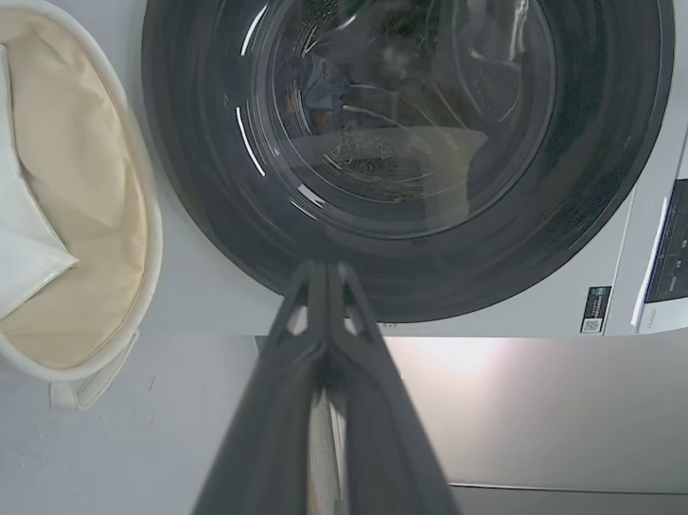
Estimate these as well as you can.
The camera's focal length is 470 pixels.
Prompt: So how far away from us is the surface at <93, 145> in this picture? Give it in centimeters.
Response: 48.3 centimeters

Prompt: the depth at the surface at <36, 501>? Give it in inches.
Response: 24.8 inches

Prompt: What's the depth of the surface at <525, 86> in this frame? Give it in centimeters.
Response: 44.7 centimeters

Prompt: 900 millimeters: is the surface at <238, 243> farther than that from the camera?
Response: No

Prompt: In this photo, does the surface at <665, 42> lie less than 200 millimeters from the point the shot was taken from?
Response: No

